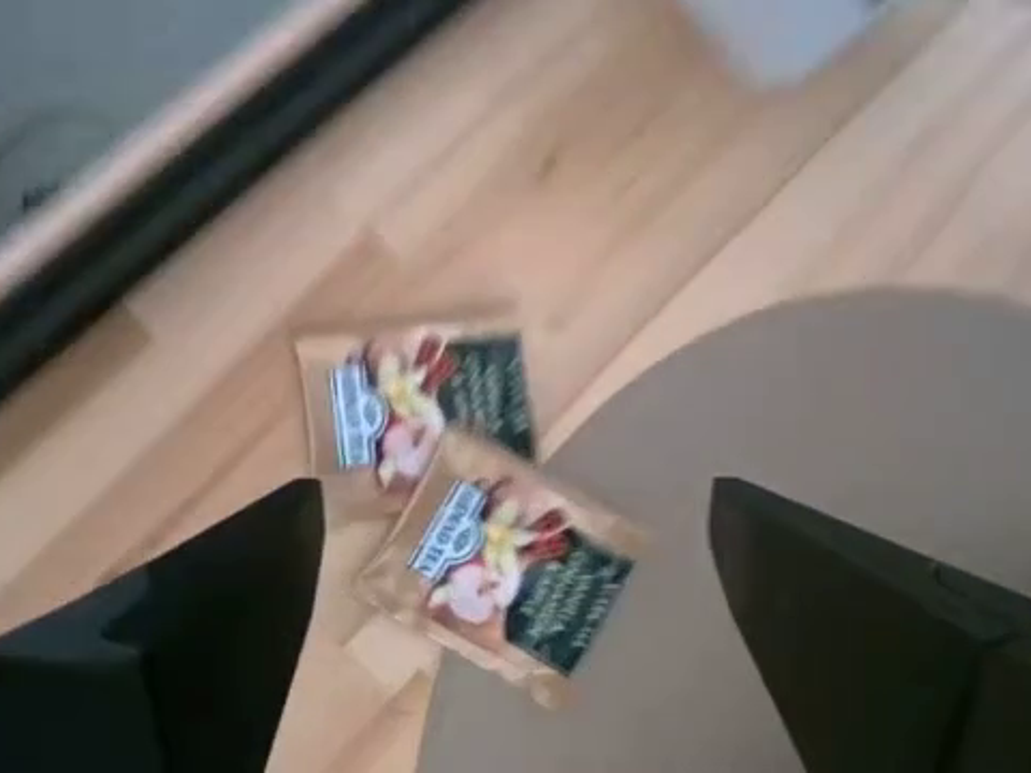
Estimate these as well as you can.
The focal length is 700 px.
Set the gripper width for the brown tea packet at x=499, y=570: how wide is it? around 7.5 centimetres
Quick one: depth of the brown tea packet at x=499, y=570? around 22.7 centimetres
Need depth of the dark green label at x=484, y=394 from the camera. around 23.6 centimetres
